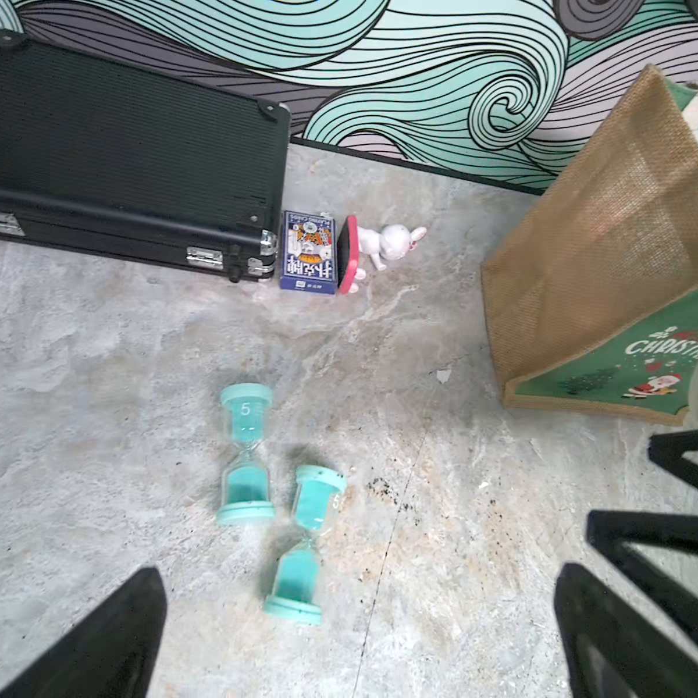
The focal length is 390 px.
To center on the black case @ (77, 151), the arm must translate left.
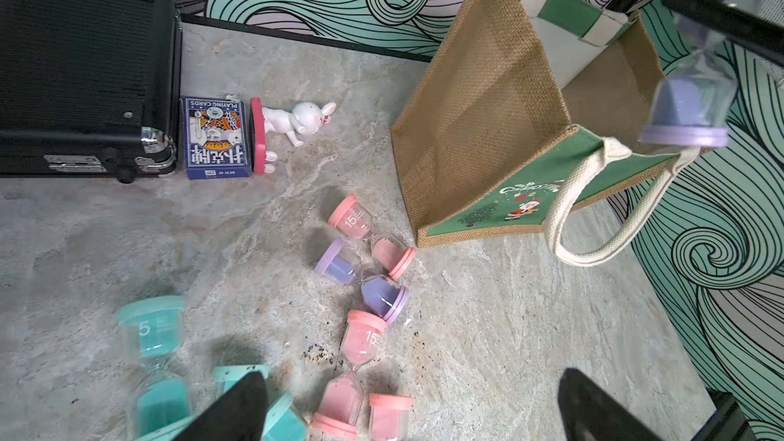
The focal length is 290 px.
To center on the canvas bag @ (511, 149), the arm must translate right.
